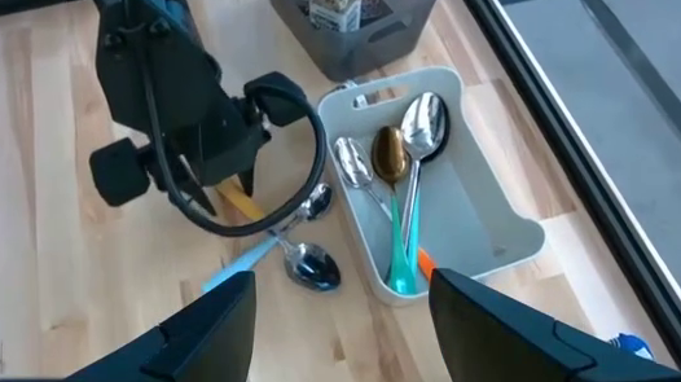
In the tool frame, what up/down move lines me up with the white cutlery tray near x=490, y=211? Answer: Down 72mm.
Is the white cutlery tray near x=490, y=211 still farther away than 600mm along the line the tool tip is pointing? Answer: No.
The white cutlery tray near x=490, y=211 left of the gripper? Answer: No.
